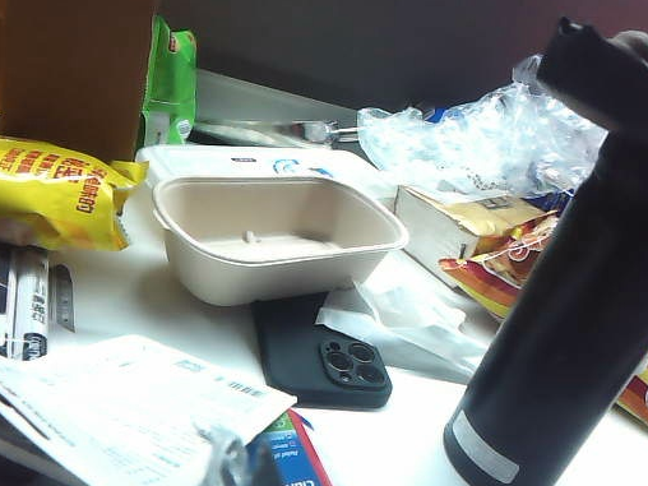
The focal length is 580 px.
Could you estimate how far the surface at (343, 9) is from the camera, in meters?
about 0.676 m

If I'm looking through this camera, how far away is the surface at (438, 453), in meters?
about 0.341 m

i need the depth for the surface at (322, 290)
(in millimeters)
about 417 mm

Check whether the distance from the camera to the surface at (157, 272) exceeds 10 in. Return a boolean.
true

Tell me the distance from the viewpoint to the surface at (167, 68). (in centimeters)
about 50.2 cm

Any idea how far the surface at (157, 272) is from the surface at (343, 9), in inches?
about 16.6 in

